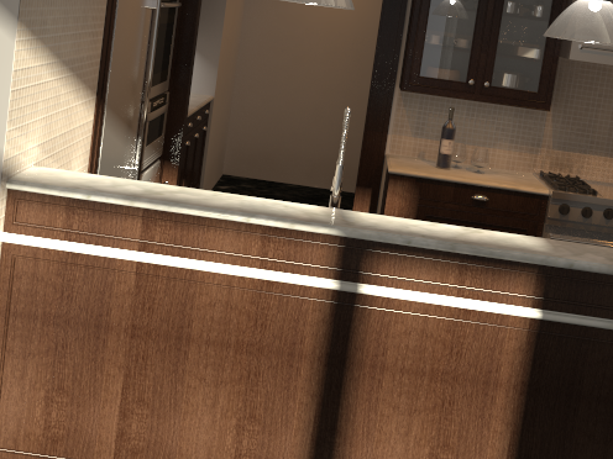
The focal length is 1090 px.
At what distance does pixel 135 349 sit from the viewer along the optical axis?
149 inches

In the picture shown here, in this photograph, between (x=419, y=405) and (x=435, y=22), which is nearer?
(x=419, y=405)

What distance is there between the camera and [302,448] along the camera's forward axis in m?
3.83

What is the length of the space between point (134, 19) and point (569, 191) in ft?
8.90

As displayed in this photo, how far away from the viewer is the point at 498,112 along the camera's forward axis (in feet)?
22.4

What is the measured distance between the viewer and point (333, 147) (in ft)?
34.4

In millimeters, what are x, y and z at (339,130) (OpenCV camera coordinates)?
(315, -958, 10451)

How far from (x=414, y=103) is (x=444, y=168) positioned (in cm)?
54

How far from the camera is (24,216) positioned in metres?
3.70

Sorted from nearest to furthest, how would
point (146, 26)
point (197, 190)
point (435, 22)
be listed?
point (197, 190) → point (146, 26) → point (435, 22)

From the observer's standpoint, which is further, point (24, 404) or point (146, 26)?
point (146, 26)

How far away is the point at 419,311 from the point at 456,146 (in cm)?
309

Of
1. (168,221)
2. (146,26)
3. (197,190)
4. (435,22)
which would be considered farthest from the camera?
(435,22)

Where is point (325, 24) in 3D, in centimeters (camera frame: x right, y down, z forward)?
(18, -195, 1024)

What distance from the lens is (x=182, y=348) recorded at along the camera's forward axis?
3.78m

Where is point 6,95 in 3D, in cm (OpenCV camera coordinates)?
(-97, -43, 350)

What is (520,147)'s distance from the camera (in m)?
6.88

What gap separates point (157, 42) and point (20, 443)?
2821 millimetres

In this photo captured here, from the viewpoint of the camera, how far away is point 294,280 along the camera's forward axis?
368cm

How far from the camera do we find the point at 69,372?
12.5ft

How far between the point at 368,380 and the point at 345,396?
0.10 metres

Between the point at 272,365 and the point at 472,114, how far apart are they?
349 cm
